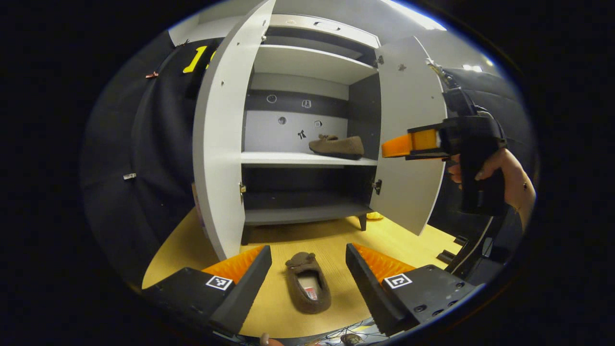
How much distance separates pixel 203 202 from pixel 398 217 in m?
0.503

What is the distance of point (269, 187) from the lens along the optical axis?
691 mm

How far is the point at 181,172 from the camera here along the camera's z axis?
70.5 cm

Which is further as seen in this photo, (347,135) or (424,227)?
(347,135)

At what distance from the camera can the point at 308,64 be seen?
47.6cm

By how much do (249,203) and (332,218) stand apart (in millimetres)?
302

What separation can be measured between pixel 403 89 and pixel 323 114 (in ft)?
1.315

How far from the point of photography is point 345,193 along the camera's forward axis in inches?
27.34

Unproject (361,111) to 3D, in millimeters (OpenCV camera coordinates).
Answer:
(241, -324, 600)

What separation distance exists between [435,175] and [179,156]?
116.6 cm

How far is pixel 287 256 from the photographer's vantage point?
419mm

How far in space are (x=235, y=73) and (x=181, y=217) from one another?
1.021 meters

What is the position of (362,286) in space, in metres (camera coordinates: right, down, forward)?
(0.041, 0.095, 0.081)

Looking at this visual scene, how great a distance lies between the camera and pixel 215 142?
179 millimetres

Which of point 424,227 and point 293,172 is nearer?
point 424,227

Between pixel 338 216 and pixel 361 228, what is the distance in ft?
0.614

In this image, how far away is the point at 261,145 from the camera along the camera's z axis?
651mm

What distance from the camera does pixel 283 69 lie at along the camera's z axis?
529 millimetres

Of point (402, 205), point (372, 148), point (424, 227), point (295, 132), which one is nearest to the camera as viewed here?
point (424, 227)

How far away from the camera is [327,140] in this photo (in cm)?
53.0

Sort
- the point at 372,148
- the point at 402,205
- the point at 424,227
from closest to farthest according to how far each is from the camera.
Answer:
1. the point at 424,227
2. the point at 402,205
3. the point at 372,148

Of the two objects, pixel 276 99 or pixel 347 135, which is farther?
pixel 347 135

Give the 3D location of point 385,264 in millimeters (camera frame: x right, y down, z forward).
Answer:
(62, 80, 90)
